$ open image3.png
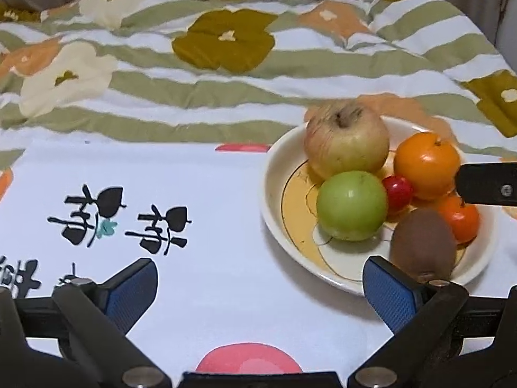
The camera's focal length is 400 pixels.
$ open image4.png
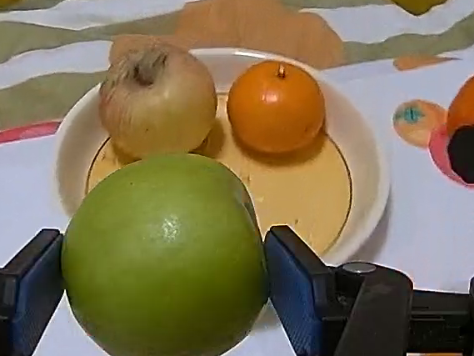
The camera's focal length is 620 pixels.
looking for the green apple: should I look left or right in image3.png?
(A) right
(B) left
(A) right
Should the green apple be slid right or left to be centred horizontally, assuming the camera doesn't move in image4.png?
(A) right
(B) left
(A) right
